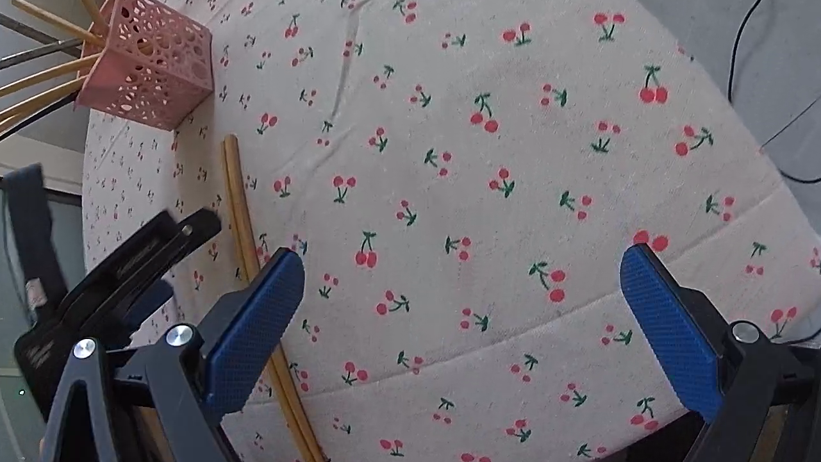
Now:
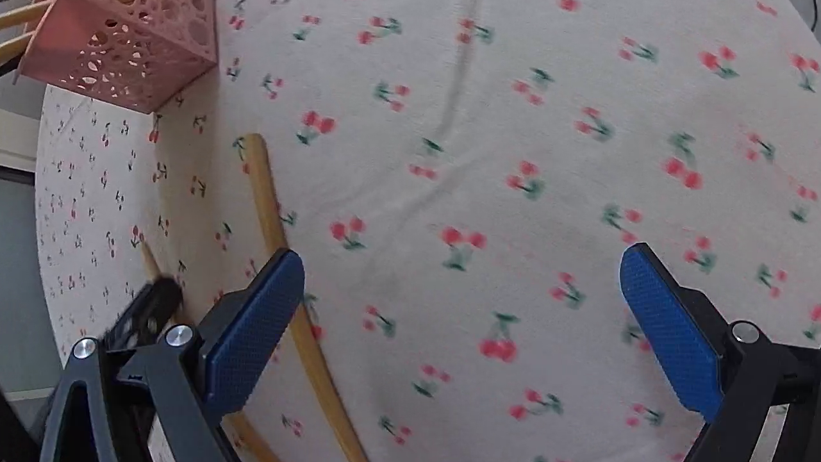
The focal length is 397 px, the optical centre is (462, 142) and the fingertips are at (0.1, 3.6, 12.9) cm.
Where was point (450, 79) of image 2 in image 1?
[338, 81]
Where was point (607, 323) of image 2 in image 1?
[433, 235]
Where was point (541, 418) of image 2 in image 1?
[396, 315]
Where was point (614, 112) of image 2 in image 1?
[435, 86]
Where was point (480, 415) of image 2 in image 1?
[358, 313]
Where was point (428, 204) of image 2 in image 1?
[325, 162]
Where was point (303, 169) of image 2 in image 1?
[260, 151]
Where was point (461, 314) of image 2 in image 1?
[344, 233]
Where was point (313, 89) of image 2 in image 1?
[266, 99]
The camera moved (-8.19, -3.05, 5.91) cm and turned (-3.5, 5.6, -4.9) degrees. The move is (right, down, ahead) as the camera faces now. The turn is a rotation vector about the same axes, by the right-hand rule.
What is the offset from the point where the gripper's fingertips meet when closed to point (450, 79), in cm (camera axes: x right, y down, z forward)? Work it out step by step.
Same point in image 1: (338, 81)
Lens distortion: small
Corrected for the turn = (338, 81) rotated by (3.5, -5.6, 4.9) degrees = (299, 41)
Parallax in x = 299 - 450 = -151 px
Pixels from centre = 299 - 462 = -163 px
Depth = (focal length · move right - pixels from centre · move ahead) / parallax = (397 · (-8.19) - (-163) · 5.91) / (-151) = (-3251.43 - (-963.33)) / (-151) = -2288.1 / (-151) = 15.2 cm
Right of the camera = (x - centre x) · depth / focal length = (450 - 462) · 15.2 / 397 = -0.5 cm
Down from the camera = (y - centre y) · depth / focal length = (79 - 142) · 15.2 / 397 = -2.4 cm
Offset = (right, down, depth) - fingertips = (-0.5, -2.4, 15.2) - (0.1, 3.6, 12.9) = (-0.6, -6.0, 2.3) cm
Between the fingers? no
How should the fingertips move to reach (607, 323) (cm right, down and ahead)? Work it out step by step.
Same point in image 1: (433, 235)
Lens distortion: too large to triangulate
Estimated depth ≈ 11.6 cm
Right of the camera ≈ 4.8 cm
Down from the camera ≈ 6.0 cm
Offset = (right, down, depth) - fingertips = (4.8, 6.0, 11.6) - (0.1, 3.6, 12.9) = (4.7, 2.4, -1.3) cm
Between the fingers? no
